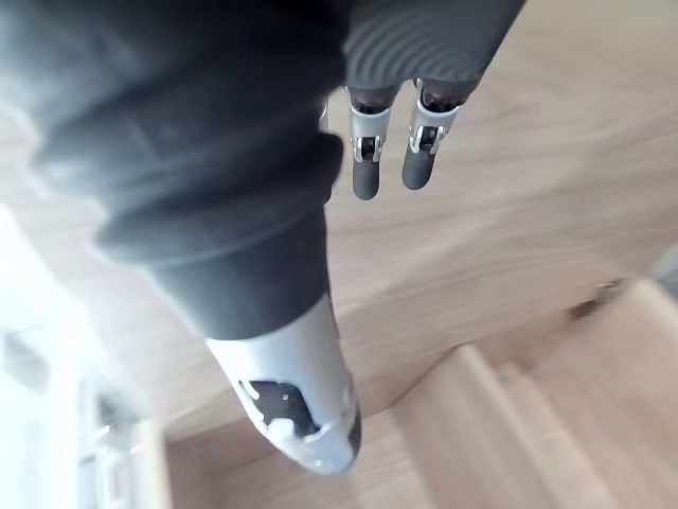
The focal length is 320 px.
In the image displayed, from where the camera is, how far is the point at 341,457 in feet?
0.359

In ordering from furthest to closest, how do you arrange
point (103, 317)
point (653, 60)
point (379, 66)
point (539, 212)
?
point (539, 212) → point (653, 60) → point (103, 317) → point (379, 66)

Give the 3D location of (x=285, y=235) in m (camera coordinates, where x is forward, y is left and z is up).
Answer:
(0.067, 0.009, 0.007)

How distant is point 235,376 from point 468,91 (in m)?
0.111

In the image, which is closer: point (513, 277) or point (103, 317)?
point (103, 317)

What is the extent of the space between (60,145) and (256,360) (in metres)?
0.056

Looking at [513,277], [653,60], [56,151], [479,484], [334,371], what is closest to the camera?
[56,151]

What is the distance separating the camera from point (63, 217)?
15.4 cm

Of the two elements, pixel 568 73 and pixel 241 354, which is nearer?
pixel 241 354

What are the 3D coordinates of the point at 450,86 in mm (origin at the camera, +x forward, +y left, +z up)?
(98, -37, 55)

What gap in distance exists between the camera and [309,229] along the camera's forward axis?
0.235 feet

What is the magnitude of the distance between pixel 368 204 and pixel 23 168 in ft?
0.595

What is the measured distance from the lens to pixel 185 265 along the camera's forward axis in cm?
6.2

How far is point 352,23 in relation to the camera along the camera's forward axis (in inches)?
2.28

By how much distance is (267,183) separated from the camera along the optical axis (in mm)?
60

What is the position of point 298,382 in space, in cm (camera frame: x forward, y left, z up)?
(8.6, 0.8, -3.1)

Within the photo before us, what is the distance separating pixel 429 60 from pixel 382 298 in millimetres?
260

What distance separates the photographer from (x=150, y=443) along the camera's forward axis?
0.326 meters

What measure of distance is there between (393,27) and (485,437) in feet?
1.589

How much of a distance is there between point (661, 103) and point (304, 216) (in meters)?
0.393

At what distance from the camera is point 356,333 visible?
35.1cm

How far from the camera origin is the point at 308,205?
0.226 ft

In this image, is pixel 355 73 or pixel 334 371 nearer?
pixel 355 73
